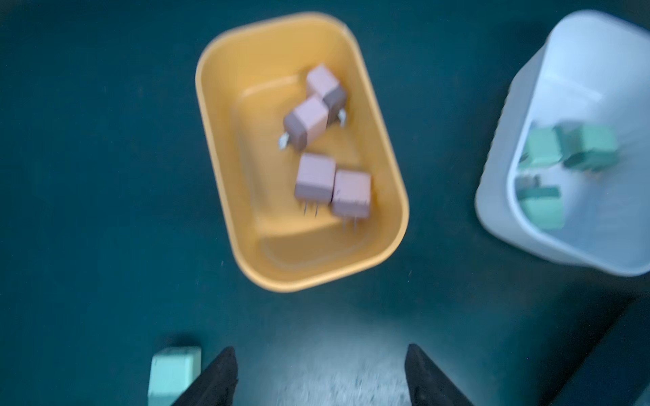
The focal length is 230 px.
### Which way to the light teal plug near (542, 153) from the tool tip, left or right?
Right

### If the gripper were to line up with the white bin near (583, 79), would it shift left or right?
Right

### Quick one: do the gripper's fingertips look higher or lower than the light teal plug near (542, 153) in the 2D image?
Lower

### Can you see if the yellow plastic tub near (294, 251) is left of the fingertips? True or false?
True

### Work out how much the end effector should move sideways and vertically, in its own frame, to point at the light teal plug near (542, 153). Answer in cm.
25.4 centimetres to the right, 2.9 centimetres up

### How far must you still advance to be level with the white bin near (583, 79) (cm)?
26.5 centimetres

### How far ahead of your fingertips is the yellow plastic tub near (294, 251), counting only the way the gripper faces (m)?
0.152 metres

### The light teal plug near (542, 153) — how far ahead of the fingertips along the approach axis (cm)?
19.9 centimetres

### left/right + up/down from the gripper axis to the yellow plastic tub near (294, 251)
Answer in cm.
3.1 centimetres to the left, 6.6 centimetres down

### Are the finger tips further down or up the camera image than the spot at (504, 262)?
Down

